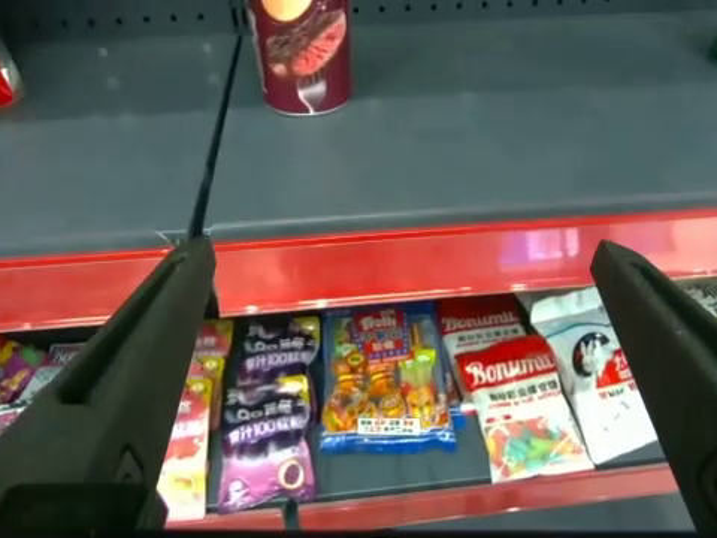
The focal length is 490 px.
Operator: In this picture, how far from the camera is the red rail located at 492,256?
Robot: Approximately 266 mm.
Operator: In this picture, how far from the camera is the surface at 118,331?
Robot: Approximately 92 mm.
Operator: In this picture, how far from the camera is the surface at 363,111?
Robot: Approximately 350 mm.
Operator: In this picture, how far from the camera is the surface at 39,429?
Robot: Approximately 73 mm.
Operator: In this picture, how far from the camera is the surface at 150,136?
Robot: Approximately 336 mm.
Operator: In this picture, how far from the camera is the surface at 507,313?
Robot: Approximately 705 mm.
